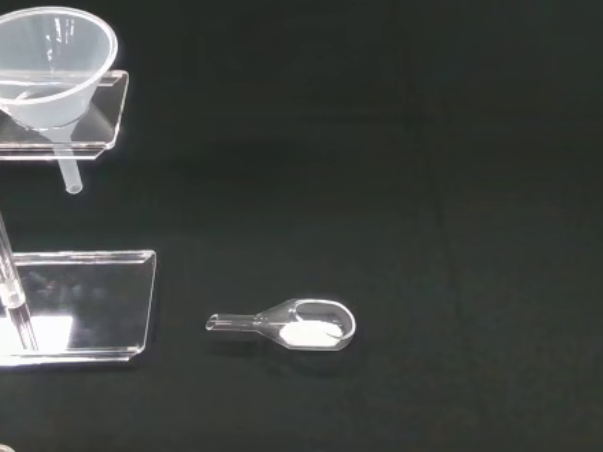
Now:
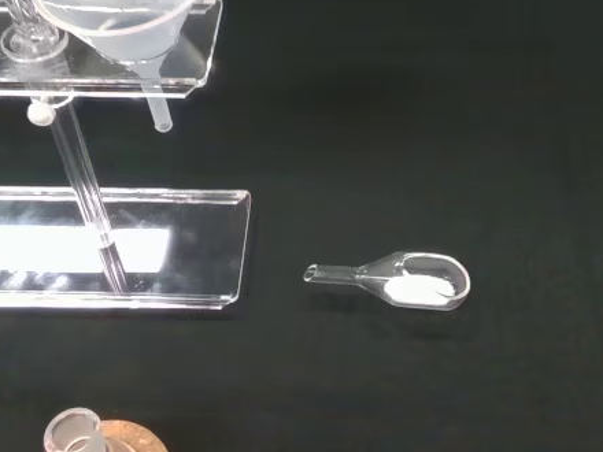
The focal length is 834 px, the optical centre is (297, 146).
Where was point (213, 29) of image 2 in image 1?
[120, 99]
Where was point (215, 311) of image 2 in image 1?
[123, 362]
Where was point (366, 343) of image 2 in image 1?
[264, 383]
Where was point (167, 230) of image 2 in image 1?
[77, 290]
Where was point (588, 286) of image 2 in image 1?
[459, 324]
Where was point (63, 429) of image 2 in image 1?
out of view
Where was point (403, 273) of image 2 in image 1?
[296, 318]
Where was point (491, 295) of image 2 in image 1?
[374, 334]
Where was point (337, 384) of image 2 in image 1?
[237, 422]
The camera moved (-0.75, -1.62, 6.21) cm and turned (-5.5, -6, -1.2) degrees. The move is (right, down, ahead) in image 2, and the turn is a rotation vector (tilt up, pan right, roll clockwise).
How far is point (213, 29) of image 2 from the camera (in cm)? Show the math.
Match in image 1: (120, 99)
Lens distortion: small
Without the rotation = (120, 99) rotated by (5.5, 6, 1.2) degrees = (210, 17)
Disparity in y = 17 - 29 = -12 px
Pixels from centre = 17 - 146 = -129 px
Depth = (focal length * move down - pixels from centre * move ahead) / disparity = (834 * (-1.62) - (-129) * 6.21) / (-12) = (-1351.08 - (-801.09)) / (-12) = -549.99 / (-12) = 45.8 cm
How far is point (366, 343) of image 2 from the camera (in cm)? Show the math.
Match in image 1: (264, 383)
Lens distortion: small
Without the rotation = (264, 383) rotated by (5.5, 6, 1.2) degrees = (347, 299)
Disparity in y = 299 - 343 = -44 px
Pixels from centre = 299 - 146 = 153 px
Depth = (focal length * move down - pixels from centre * move ahead) / disparity = (834 * (-1.62) - 153 * 6.21) / (-44) = (-1351.08 - 950.13) / (-44) = -2301.21 / (-44) = 52.3 cm
